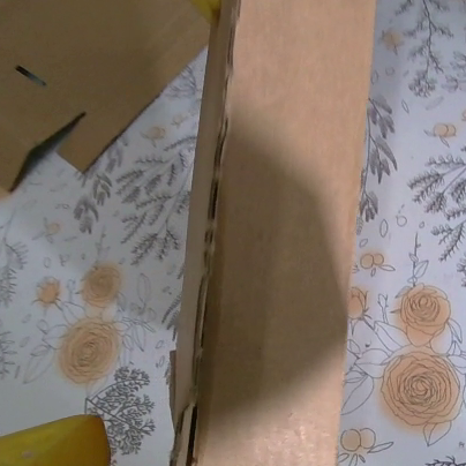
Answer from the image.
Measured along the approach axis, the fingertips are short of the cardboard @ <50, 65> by 33.3 centimetres.
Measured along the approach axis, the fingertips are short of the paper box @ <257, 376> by 0.7 centimetres.
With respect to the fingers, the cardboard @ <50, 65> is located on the left.
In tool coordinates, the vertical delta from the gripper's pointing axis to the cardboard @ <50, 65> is 6.4 centimetres up.
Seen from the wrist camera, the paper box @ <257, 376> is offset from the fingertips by 1.0 centimetres left.
